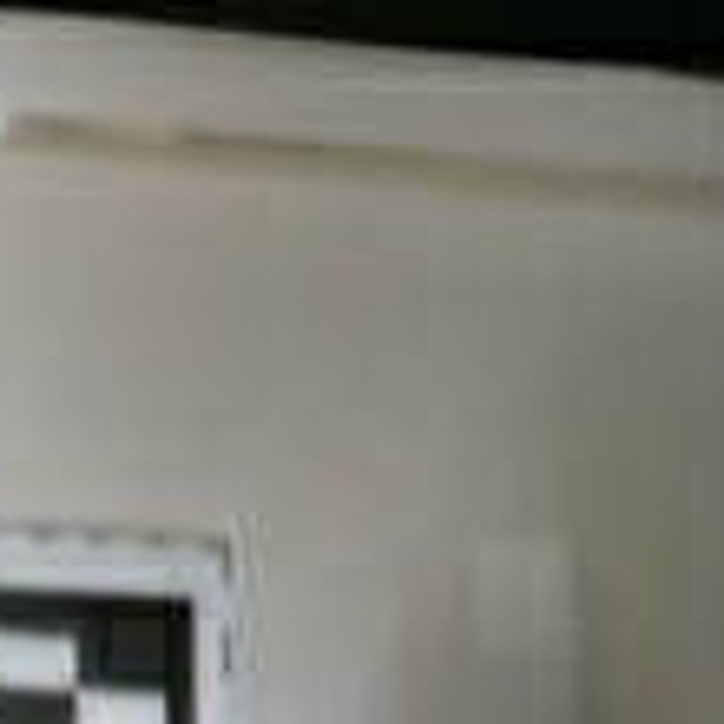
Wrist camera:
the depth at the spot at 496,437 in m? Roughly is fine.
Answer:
0.08 m.
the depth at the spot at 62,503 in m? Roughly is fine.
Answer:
0.08 m.
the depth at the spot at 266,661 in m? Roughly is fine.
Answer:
0.08 m.
